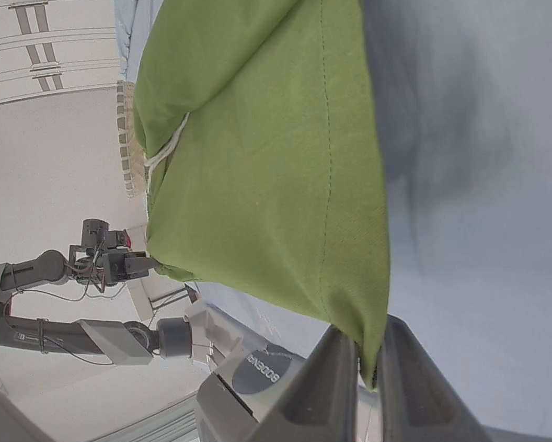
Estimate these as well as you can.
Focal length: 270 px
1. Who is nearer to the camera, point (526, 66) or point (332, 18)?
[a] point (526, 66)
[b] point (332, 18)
[a]
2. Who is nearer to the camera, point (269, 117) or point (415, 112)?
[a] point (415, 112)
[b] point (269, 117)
[a]
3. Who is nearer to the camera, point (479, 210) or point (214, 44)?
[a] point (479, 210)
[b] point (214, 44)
[a]
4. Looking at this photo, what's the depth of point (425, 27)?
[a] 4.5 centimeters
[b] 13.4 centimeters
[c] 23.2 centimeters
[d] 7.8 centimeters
[d]
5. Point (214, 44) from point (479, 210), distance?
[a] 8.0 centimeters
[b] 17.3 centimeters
[b]
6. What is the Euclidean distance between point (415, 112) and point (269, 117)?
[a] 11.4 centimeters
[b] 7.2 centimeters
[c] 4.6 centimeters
[b]
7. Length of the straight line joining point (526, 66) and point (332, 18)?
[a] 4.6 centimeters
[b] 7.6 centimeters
[b]
